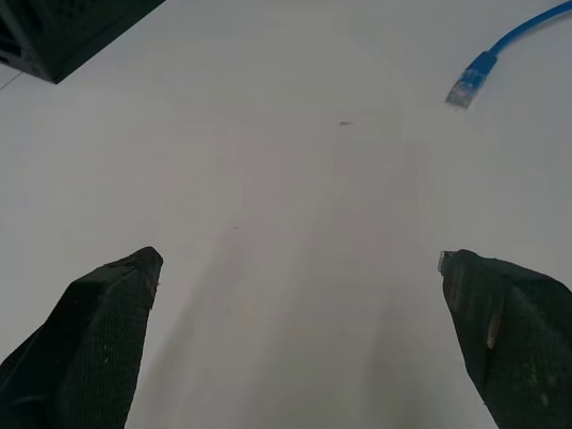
The spot at column 273, row 425 lies at roughly 136mm from the camera.
The spot at column 113, row 416 appears at a camera distance of 70mm.
The actual distance between the spot at column 502, row 416 and the spot at column 47, row 20 is close to 301mm.
Between the spot at column 398, row 414 and the spot at column 45, row 92, the one that lies farther from the camera is the spot at column 45, row 92.
